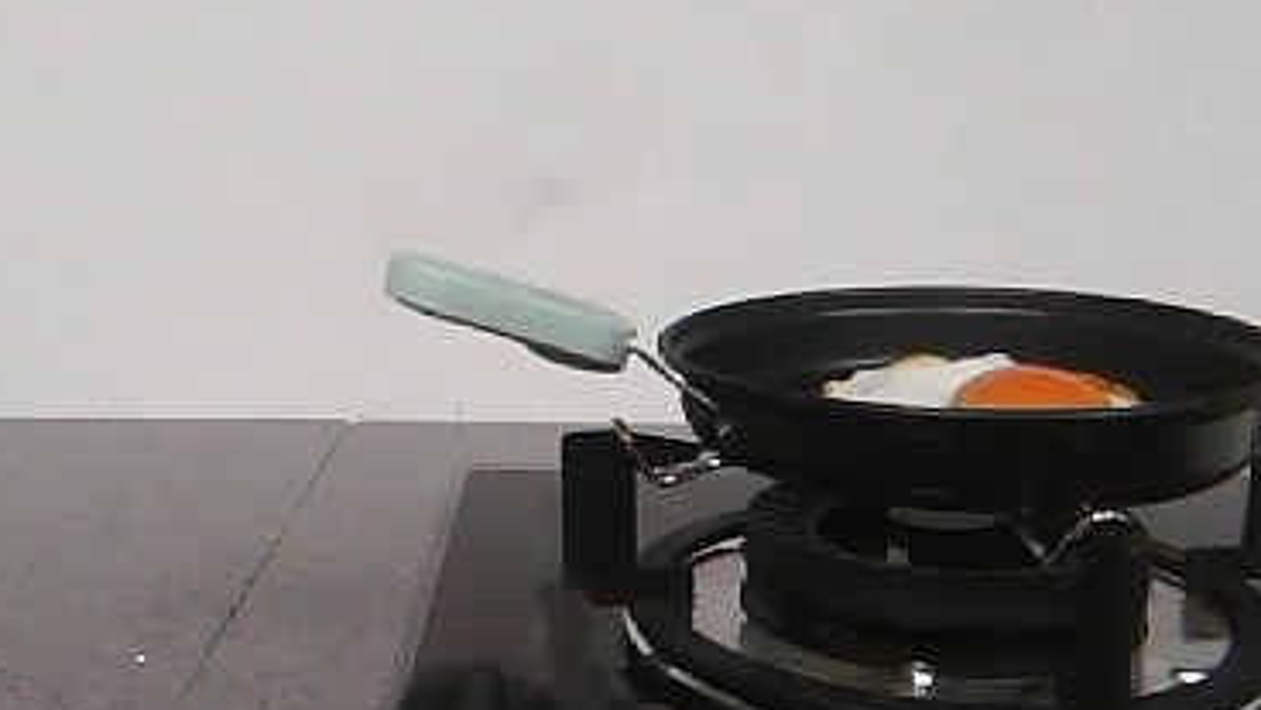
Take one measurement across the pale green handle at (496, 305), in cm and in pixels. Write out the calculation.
Real size ≈ 6.3 cm
Edges: (387, 269), (628, 350)
Size in the image = √((628 - 387)² + (350 - 269)²) = 254 px
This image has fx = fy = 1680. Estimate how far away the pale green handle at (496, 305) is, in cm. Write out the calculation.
Depth = focal length · real size / size in the image = 1680 · 6.3 / 254 = 41.7 cm
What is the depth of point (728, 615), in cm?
46.1
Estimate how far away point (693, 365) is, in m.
0.431
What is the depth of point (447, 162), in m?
0.736
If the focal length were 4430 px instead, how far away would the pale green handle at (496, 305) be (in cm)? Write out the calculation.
Depth = focal length · real size / size in the image = 4430 · 6.3 / 254 = 109.9 cm
